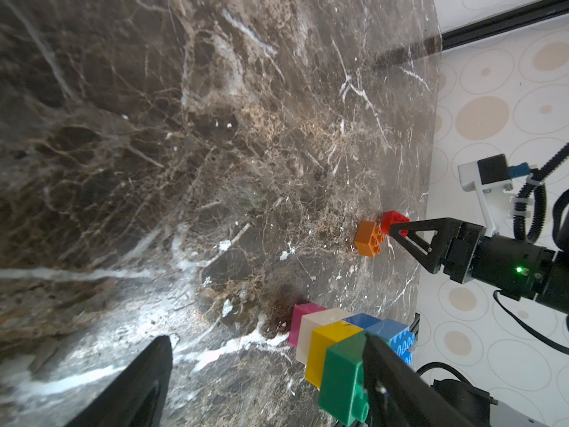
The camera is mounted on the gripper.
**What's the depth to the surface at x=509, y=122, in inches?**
I'd say 24.8 in.

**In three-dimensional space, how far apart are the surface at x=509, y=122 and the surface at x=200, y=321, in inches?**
About 32.3 in apart.

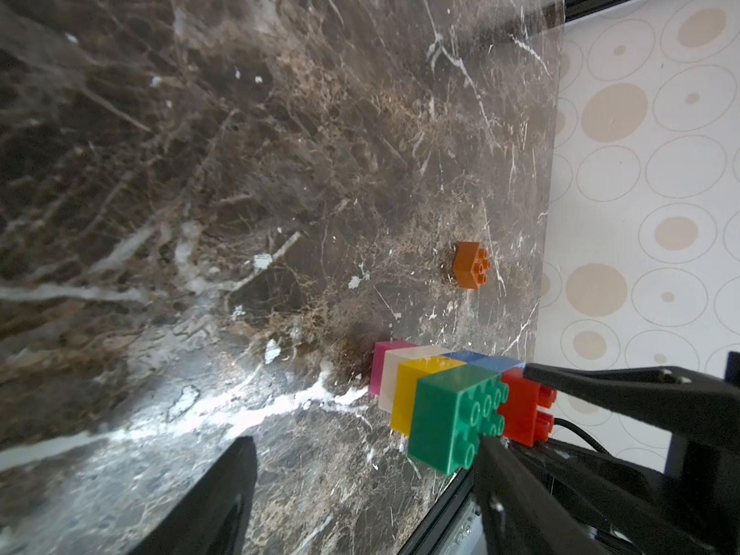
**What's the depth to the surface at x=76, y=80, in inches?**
I'd say 3.3 in.

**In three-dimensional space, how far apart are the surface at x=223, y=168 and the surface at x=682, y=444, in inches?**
About 9.8 in apart.

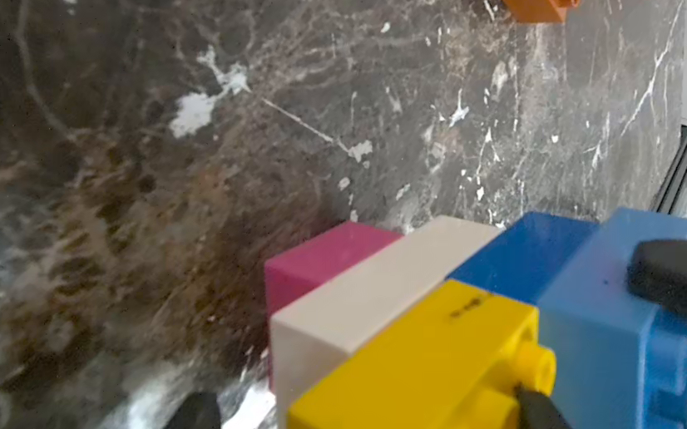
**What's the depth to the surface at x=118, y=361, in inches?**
I'd say 4.3 in.

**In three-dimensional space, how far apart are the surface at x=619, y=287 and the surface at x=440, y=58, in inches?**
About 3.7 in apart.

